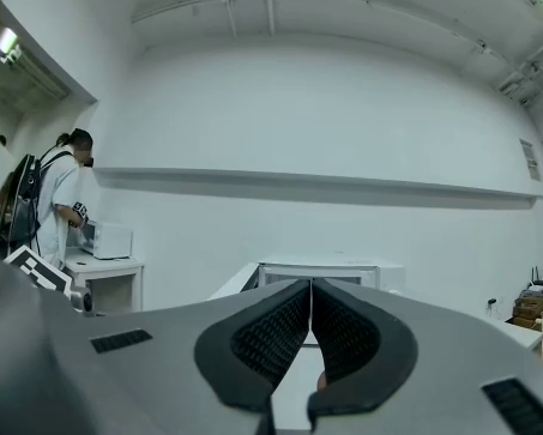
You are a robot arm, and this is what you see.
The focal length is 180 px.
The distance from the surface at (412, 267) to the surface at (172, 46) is 3223 millimetres.
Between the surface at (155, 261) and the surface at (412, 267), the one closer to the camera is the surface at (412, 267).
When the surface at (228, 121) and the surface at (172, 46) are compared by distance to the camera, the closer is the surface at (228, 121).
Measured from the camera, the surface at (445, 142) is 935 millimetres away.
